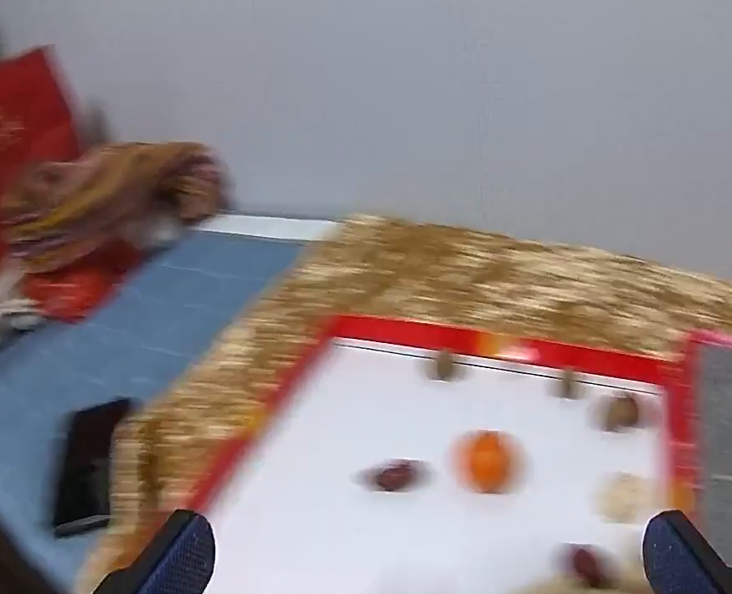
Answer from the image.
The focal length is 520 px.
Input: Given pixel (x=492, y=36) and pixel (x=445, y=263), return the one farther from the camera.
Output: pixel (x=445, y=263)
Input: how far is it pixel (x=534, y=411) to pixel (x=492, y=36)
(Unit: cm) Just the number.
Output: 35
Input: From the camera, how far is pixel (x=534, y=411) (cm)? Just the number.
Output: 33
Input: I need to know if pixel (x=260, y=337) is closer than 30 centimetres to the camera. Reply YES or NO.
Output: NO
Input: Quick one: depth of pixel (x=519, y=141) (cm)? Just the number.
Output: 48
